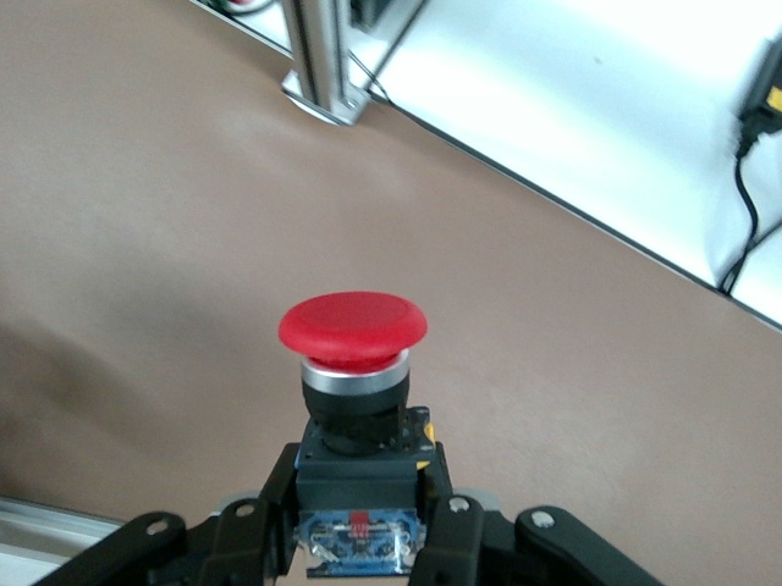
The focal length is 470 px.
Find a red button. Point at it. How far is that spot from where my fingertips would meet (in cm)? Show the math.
Where the fingertips would meet: pixel (362, 466), depth ≈ 16.4 cm
Red button: pixel (351, 330), depth ≈ 12.4 cm
Ahead = object depth − fingertip depth = 12.4 − 16.4 = -4.0 cm
Right of the fingertips ≈ 0.0 cm
Down from the fingertips ≈ -5.0 cm
Straight-line distance = √(ahead² + right² + down²) = √((-4.0)² + 0.0² + (-5.0)²) = 6.4 cm
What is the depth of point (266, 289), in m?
0.454
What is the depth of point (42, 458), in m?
0.421
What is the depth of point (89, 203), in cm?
45.8
